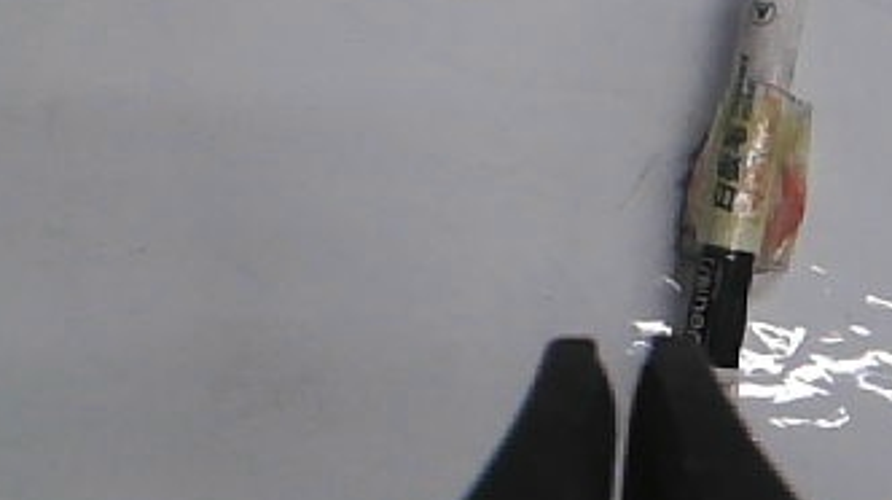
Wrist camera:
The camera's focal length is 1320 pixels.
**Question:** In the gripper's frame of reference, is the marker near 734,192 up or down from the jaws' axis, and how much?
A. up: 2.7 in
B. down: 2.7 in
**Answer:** B.

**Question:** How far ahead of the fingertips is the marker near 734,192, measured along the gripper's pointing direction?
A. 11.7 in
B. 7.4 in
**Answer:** B.

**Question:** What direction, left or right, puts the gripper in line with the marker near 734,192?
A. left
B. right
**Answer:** B.

